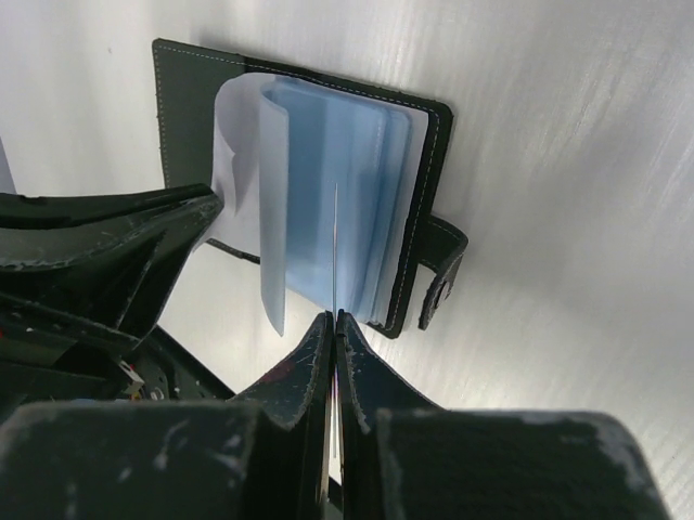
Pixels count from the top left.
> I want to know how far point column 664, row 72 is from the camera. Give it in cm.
Roughly 10.7 cm.
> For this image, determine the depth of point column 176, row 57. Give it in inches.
8.1 in or so.
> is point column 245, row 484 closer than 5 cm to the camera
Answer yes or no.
Yes
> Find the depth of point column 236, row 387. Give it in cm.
Point column 236, row 387 sits about 32.1 cm away.
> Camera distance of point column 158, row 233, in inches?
Depth: 7.4 in.
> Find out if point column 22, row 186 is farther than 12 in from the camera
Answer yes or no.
Yes
